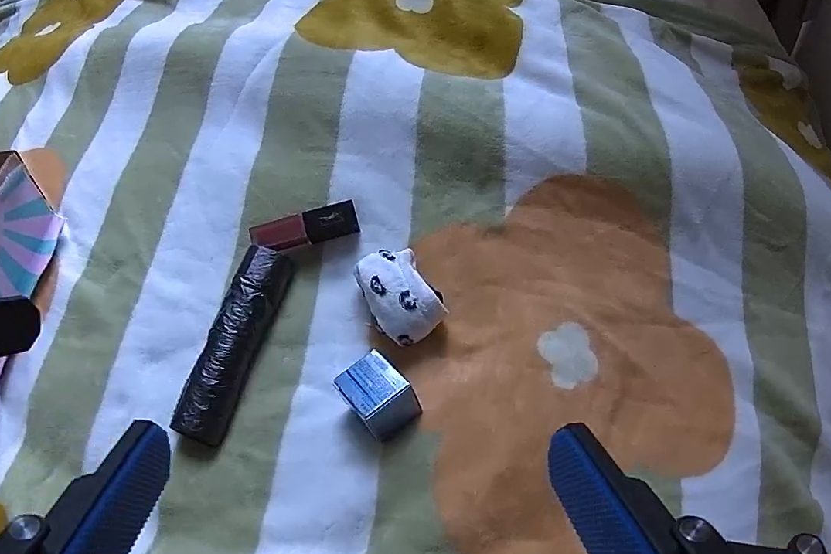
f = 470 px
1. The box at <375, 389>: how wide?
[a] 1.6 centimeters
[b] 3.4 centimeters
[b] 3.4 centimeters
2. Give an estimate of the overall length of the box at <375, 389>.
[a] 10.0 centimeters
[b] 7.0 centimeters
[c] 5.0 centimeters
[c] 5.0 centimeters
